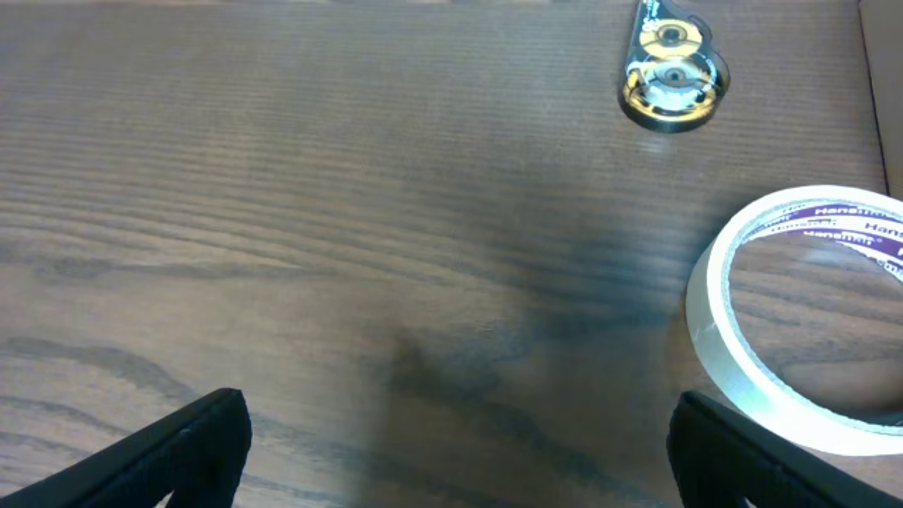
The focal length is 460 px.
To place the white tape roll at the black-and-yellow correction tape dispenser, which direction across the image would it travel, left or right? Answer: left
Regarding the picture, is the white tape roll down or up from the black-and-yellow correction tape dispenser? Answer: down
